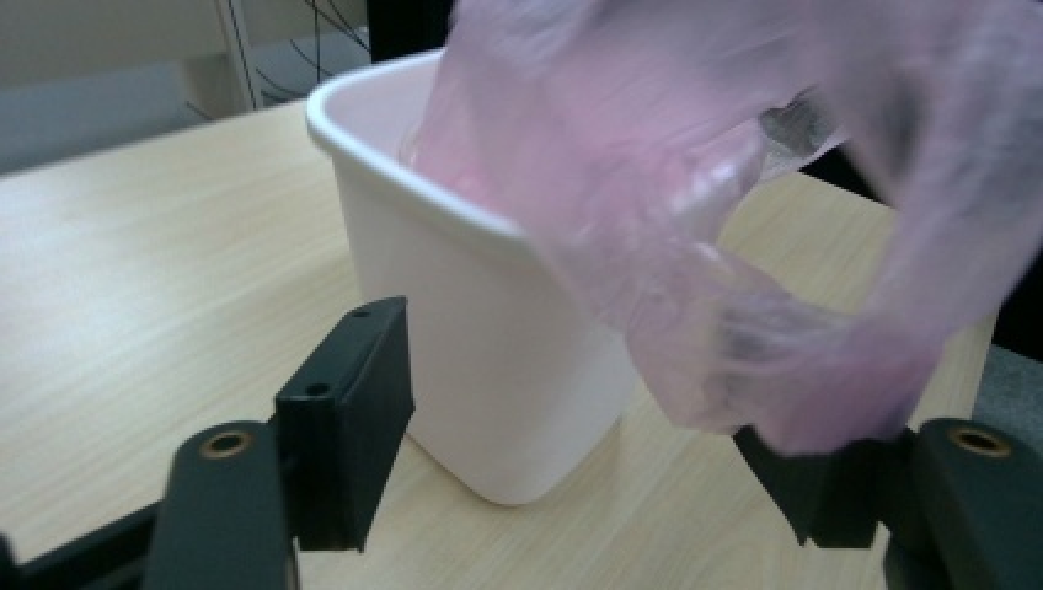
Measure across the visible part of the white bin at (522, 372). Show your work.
Real size ~ 18.2 cm
Opposite edges: (321, 86), (569, 470)
Apparent size = sqrt((569 - 321)**2 + (470 - 86)**2) = 457 px
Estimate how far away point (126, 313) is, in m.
0.305
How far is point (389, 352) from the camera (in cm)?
8.9
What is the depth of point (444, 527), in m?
0.231
